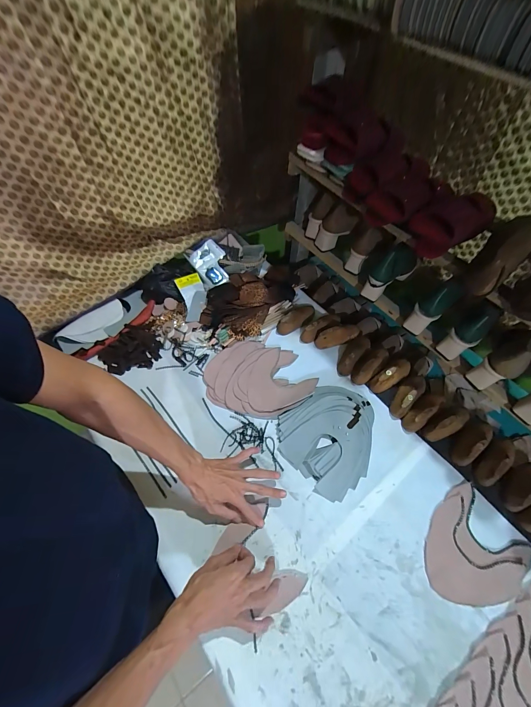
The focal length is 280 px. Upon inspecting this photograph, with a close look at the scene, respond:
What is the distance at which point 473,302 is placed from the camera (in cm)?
62.6

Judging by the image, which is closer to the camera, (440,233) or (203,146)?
(440,233)

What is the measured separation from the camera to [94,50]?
531mm

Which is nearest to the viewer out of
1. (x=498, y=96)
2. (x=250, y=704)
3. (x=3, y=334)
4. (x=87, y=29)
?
(x=3, y=334)

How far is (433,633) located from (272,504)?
1.099ft

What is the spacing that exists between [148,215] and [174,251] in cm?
11.7

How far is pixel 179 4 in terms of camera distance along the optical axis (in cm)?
53.6

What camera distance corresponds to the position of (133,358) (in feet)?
2.389

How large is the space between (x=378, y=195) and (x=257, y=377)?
0.491m

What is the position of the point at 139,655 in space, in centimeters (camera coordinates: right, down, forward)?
(-15.0, 36.0, 33.8)

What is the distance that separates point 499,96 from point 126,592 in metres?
1.159

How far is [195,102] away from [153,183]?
221 mm

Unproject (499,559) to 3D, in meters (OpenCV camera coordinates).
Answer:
(0.446, 0.393, 0.541)

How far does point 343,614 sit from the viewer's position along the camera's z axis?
49.3 centimetres

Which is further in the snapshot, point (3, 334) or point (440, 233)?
point (440, 233)

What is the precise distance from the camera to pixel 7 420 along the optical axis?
0.775 feet

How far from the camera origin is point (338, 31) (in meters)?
0.537

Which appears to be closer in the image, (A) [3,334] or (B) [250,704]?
(A) [3,334]

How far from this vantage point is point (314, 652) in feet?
1.522

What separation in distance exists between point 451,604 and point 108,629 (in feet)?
1.827

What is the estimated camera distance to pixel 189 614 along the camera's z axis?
39.7 cm

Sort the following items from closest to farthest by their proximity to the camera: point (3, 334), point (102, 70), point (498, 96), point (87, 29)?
point (3, 334), point (87, 29), point (102, 70), point (498, 96)

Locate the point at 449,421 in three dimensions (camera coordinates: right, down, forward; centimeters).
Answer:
(40.9, 15.1, 62.7)
